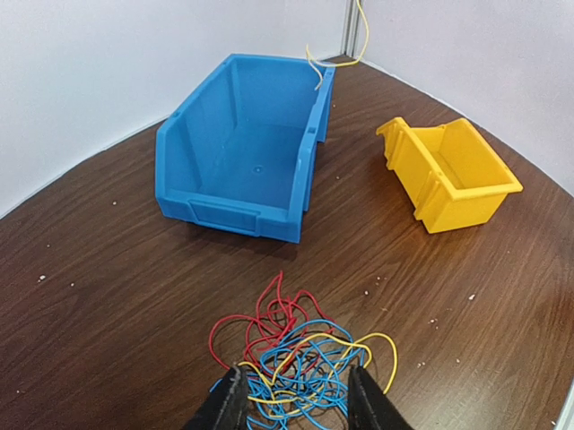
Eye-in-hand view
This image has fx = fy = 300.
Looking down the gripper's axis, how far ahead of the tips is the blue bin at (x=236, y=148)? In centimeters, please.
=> 35.9 cm.
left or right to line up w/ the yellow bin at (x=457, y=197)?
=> Right.
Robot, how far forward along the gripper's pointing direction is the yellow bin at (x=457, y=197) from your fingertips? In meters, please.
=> 0.197 m.
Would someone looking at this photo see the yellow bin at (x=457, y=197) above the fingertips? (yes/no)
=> Yes.
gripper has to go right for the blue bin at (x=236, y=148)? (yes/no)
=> No.
